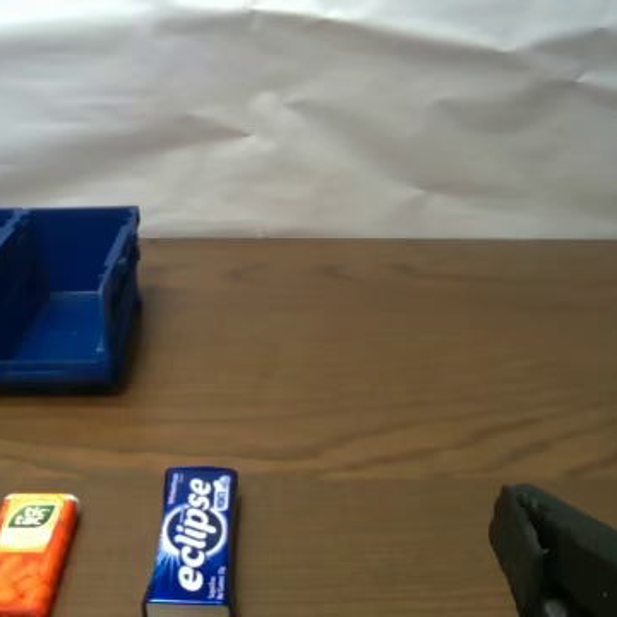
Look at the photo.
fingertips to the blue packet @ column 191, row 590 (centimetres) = 17
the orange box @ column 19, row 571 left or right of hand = left
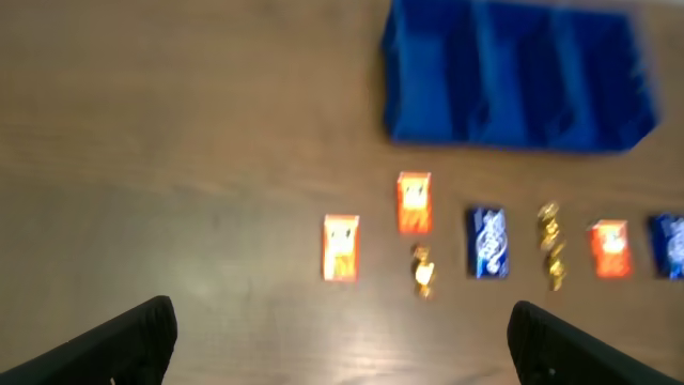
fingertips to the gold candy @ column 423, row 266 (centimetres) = 30
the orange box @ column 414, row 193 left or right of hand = right
